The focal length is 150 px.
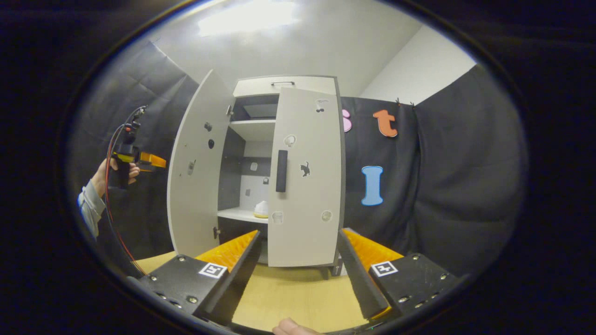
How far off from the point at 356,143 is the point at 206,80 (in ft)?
3.47

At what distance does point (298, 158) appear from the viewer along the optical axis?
53.2 centimetres

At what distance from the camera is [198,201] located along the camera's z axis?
0.49 metres

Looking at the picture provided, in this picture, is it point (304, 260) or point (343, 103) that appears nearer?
point (304, 260)

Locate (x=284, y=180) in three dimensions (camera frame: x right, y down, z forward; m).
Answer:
(-0.050, 0.035, 0.505)

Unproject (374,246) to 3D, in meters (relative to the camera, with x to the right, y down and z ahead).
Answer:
(0.064, 0.072, 0.100)

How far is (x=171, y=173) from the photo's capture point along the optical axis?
350 millimetres

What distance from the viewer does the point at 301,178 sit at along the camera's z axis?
0.52 meters

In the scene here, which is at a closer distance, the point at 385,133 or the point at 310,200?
the point at 310,200

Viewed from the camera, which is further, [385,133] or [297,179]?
[385,133]

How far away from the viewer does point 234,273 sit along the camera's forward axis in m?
0.07

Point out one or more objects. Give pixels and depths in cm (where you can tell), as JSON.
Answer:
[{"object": "light wooden worktop", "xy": [298, 298]}, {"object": "white shoe cabinet", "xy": [284, 177], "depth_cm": 50.6}]

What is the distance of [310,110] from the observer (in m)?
0.56

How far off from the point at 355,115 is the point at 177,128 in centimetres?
141.7

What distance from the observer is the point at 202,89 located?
43.2 cm

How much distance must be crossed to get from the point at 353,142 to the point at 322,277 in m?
1.02

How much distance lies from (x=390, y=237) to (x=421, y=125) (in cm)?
109.1

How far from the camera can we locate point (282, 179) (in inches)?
19.86
